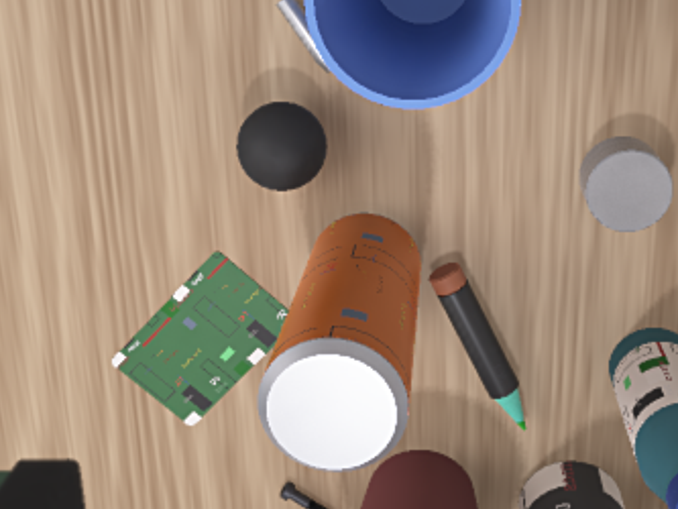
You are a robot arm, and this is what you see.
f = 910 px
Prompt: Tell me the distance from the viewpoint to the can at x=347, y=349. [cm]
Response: Somewhere near 31.4 cm.

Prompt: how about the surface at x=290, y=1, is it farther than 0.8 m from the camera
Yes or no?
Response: No.

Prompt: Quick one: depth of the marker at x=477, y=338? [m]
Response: Around 0.435 m.

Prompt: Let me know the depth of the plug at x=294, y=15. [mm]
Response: Somewhere near 394 mm.

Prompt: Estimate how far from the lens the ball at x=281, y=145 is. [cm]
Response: Roughly 38.7 cm from the viewpoint.

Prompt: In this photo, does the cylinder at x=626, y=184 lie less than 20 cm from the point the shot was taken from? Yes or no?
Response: No.

